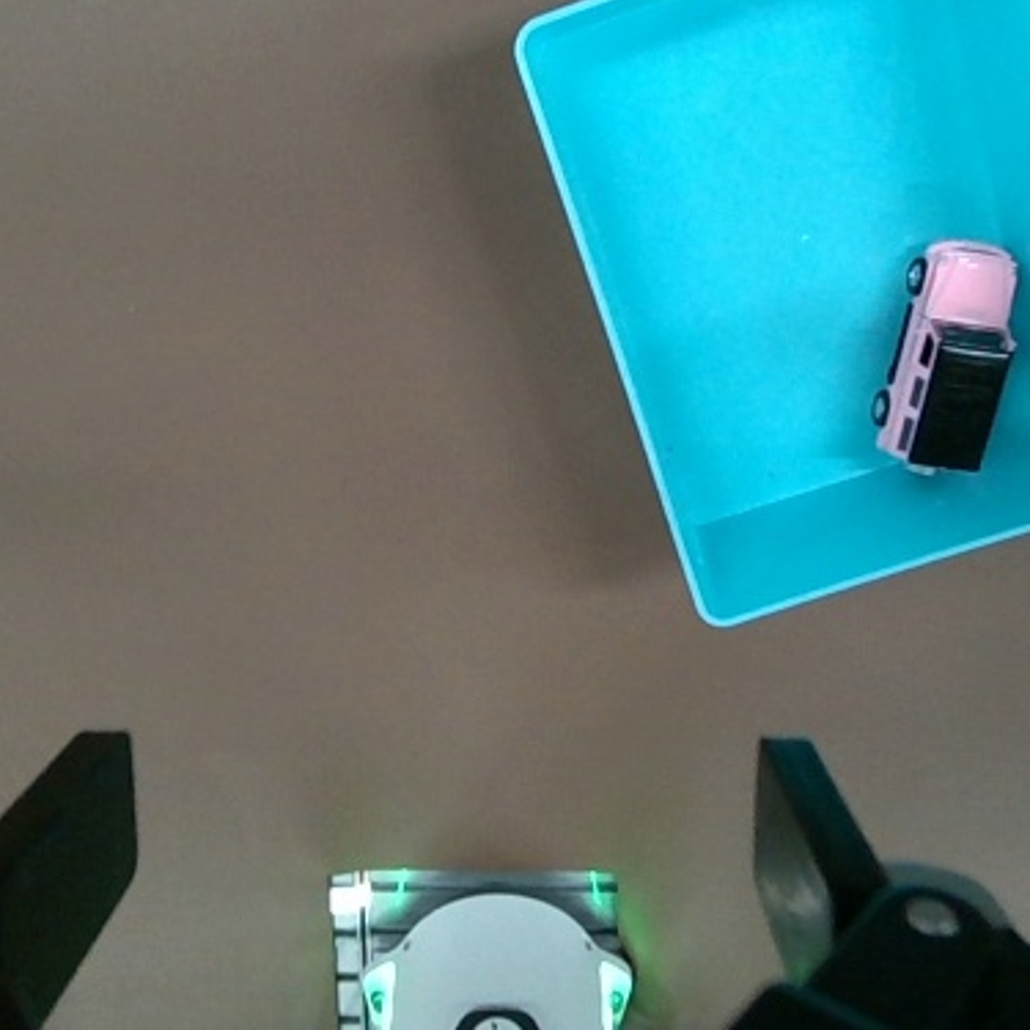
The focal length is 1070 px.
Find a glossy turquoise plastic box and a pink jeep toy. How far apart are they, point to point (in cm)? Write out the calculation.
Glossy turquoise plastic box: at (839, 94), depth ≈ 57.8 cm
Pink jeep toy: at (937, 399), depth ≈ 57.1 cm
Offset across the image ≈ 17.4 cm
Depth offset = 57.8 − 57.1 = 0.7 cm
Total distance = √(offset across the image² + depth offset²) = √(17.4² + 0.7²) = 17.4 cm
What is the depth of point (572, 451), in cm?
63.7
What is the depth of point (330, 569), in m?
0.657
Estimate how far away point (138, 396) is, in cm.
62.3
